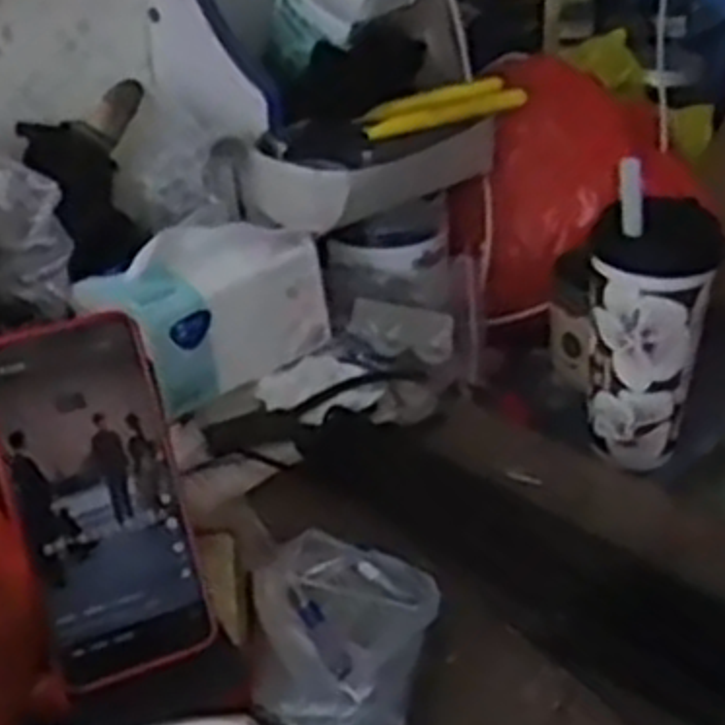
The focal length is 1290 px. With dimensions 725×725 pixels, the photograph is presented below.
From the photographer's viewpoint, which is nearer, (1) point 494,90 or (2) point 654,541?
(2) point 654,541

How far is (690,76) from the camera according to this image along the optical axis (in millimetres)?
1223

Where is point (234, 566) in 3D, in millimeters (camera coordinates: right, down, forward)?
(-69, 110, 695)

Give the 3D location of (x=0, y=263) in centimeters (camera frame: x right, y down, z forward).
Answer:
(-23.5, -6.4, 84.8)

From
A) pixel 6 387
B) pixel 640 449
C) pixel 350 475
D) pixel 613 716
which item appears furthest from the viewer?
pixel 640 449

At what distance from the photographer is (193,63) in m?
0.997

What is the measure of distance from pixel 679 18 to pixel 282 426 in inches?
29.25

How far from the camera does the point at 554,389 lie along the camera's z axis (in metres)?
0.969

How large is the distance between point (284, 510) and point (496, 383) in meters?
0.217

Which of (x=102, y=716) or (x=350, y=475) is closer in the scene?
(x=102, y=716)

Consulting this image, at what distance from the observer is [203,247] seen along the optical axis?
0.813m

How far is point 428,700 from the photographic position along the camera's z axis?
65.0 cm

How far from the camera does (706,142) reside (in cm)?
117.1

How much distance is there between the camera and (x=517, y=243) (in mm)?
1011

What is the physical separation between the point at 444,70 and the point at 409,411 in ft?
1.050

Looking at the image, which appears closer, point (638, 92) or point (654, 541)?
point (654, 541)

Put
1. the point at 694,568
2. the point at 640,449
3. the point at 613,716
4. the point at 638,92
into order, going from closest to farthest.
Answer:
the point at 613,716
the point at 694,568
the point at 640,449
the point at 638,92

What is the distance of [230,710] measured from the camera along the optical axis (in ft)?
2.018

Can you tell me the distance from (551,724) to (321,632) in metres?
0.123

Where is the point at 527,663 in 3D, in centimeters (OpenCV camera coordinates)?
(8.6, 15.7, 66.8)

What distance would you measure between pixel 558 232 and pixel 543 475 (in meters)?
0.238

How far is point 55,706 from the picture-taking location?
605 mm

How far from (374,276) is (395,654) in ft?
1.166
